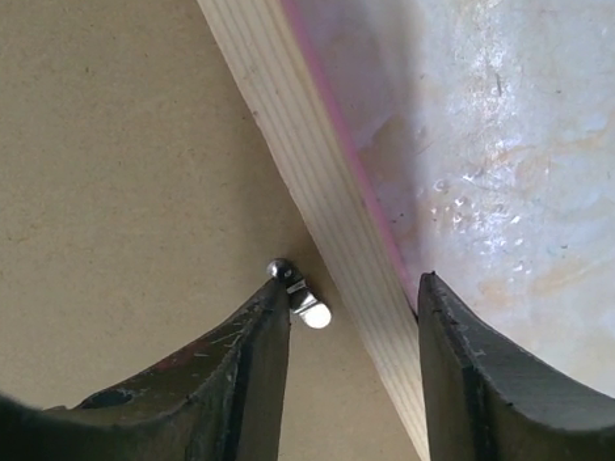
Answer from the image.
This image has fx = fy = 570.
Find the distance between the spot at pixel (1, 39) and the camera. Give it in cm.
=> around 14 centimeters
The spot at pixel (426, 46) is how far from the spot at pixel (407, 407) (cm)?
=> around 11 centimeters
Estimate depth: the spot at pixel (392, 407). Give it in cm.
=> around 18 centimeters
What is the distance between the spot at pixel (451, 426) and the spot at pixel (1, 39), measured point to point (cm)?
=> around 13 centimeters
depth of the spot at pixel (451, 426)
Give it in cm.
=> around 9 centimeters
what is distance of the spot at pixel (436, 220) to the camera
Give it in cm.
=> around 15 centimeters
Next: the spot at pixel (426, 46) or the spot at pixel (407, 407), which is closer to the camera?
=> the spot at pixel (426, 46)
